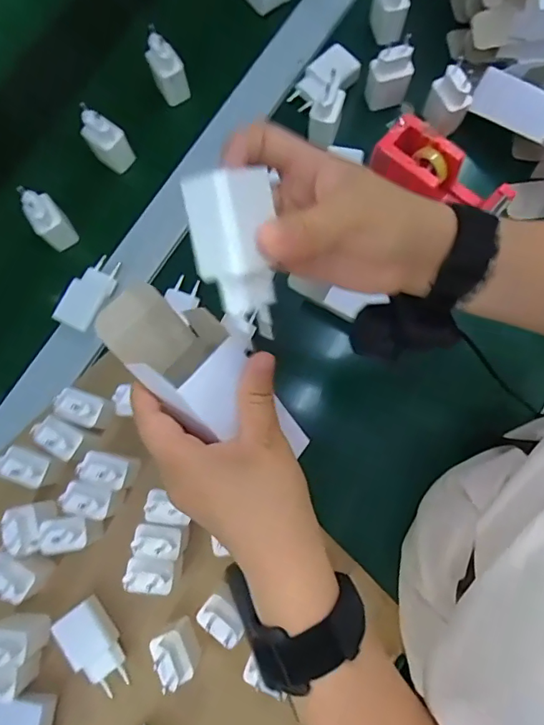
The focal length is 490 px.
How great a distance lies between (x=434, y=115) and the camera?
517mm

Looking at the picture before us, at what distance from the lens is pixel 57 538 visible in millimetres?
393

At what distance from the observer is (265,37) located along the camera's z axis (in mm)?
600

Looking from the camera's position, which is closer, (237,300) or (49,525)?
(237,300)

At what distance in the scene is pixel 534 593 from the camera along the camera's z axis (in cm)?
19.5

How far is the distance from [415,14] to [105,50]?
68.0 cm

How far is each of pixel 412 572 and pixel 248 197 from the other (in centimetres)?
28.7

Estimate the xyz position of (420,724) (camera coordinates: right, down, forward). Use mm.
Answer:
(76, 186, 251)

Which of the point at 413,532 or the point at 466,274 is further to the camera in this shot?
the point at 413,532

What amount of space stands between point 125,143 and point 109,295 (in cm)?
16.8

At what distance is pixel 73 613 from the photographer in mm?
426

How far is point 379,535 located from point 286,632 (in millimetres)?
245

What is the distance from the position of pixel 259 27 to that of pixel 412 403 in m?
0.48

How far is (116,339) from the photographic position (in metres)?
0.26

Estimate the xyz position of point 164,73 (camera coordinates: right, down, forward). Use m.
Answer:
(-0.114, -0.306, 0.517)

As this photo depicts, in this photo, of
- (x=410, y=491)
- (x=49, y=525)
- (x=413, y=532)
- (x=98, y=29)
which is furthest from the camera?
(x=98, y=29)

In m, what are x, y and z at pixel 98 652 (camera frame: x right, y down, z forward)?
(-0.150, 0.249, 0.420)

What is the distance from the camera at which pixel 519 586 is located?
8.08 inches

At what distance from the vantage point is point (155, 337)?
269 mm

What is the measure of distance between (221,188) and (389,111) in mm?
420

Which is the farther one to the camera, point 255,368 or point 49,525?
point 49,525

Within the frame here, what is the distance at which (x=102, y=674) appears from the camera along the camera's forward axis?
1.375ft

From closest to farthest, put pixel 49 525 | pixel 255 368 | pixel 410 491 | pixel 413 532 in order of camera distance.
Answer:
pixel 255 368 < pixel 413 532 < pixel 49 525 < pixel 410 491
